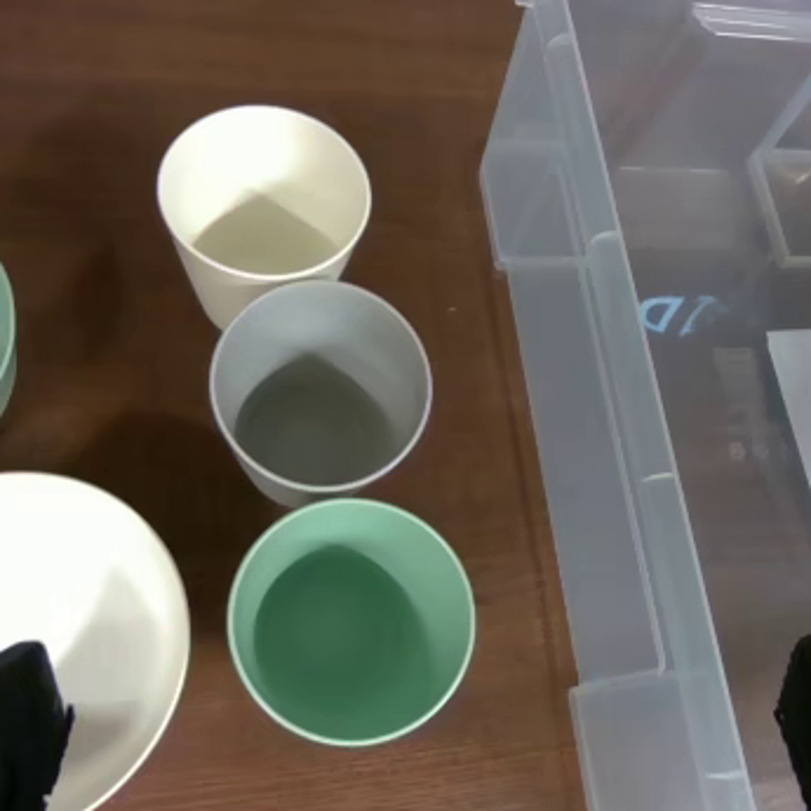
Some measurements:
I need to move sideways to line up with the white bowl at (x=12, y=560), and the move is 16 cm to the left.
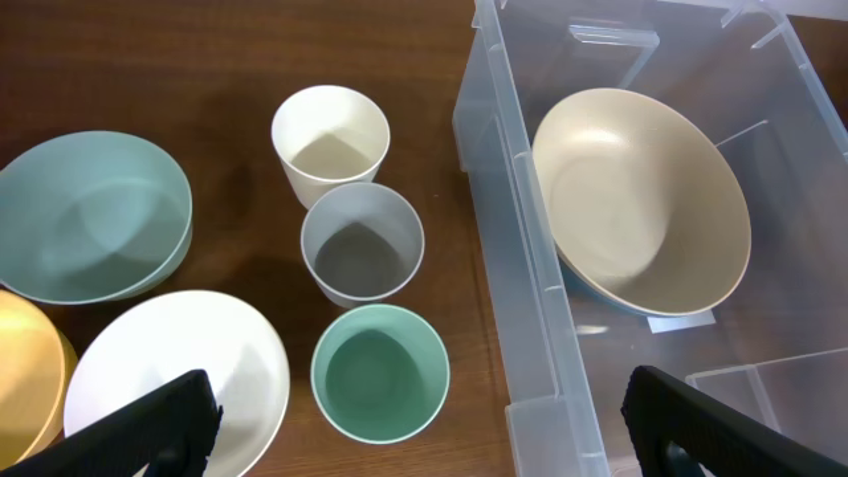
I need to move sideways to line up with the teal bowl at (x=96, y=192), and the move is 25 cm to the left.
